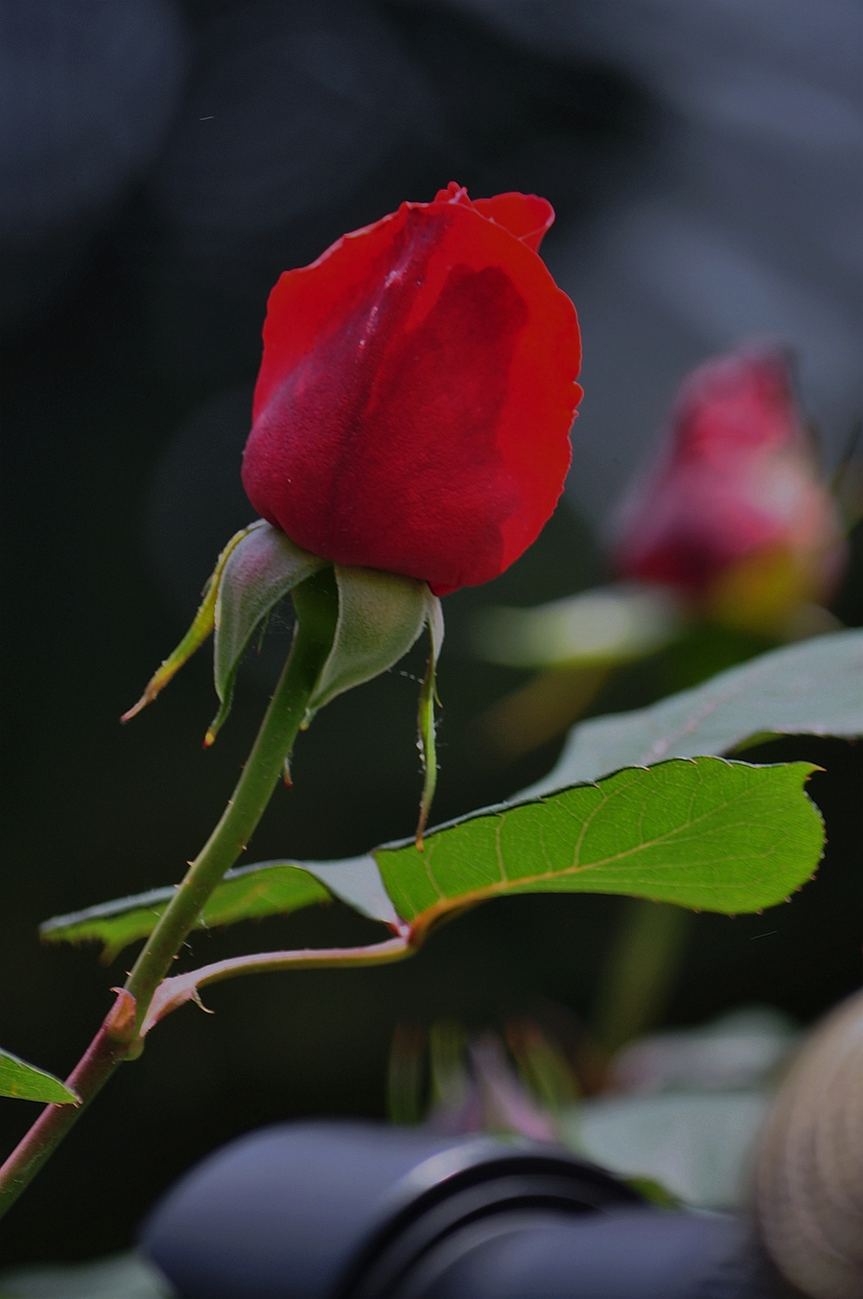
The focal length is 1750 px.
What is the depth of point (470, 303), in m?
0.18
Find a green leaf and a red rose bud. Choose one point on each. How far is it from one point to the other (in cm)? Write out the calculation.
Green leaf: at (624, 844), depth ≈ 19.3 cm
Red rose bud: at (419, 394), depth ≈ 18.5 cm
Gap in the image plane ≈ 5.3 cm
Depth gap = 19.3 - 18.5 = 0.8 cm
Distance = √(gap in the image plane² + depth gap²) = √(5.3² + 0.8²) = 5.4 cm
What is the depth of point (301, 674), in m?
0.19
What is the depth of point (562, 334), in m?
0.19
